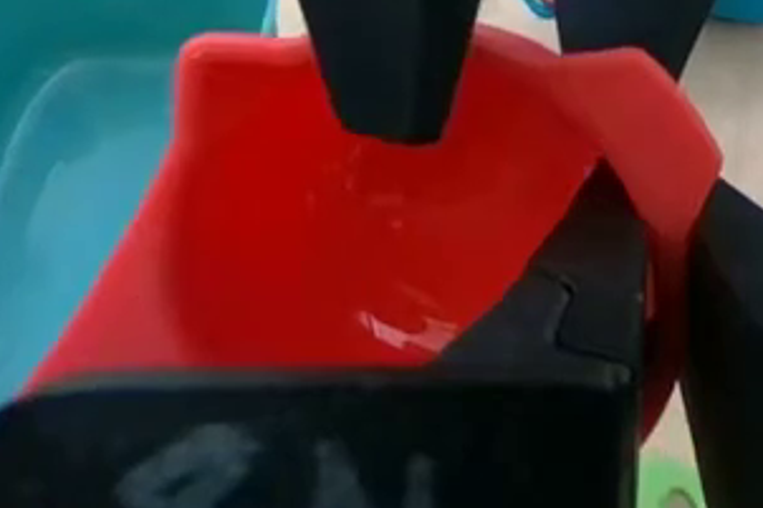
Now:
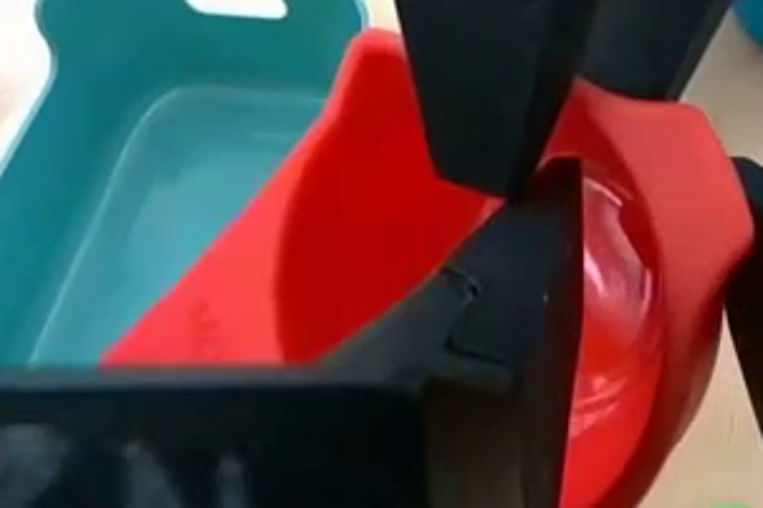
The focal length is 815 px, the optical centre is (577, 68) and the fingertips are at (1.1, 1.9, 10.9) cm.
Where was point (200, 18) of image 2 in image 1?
out of view
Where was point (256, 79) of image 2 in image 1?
[161, 49]
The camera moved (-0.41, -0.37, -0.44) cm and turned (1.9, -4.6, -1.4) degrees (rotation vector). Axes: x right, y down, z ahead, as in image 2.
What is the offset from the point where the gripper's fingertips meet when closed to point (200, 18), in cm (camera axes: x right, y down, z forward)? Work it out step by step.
In image 1: out of view, so can't triangulate
Depth ≈ 27.3 cm
Right of the camera = (x − centre x) × depth / focal length = (200 − 577) × 27.3 / 815 = -12.6 cm
Down from the camera = (y − centre y) × depth / focal length = (18 − 68) × 27.3 / 815 = -1.7 cm
Offset = (right, down, depth) − fingertips = (-12.6, -1.7, 27.3) − (1.1, 1.9, 10.9) = (-13.7, -3.6, 16.4) cm
Is that point where the fingertips would close? no
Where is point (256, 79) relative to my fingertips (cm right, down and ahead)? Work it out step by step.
In image 1: (161, 49)
Lens distortion: small, but the point shifts too little to triangulate reliably
Depth ≈ 29.2 cm
Right of the camera = (x − centre x) × depth / focal length = (256 − 577) × 29.2 / 815 = -11.5 cm
Down from the camera = (y − centre y) × depth / focal length = (79 − 68) × 29.2 / 815 = 0.4 cm
Offset = (right, down, depth) − fingertips = (-11.5, 0.4, 29.2) − (1.1, 1.9, 10.9) = (-12.6, -1.5, 18.3) cm
Is that point where the fingertips would close? no
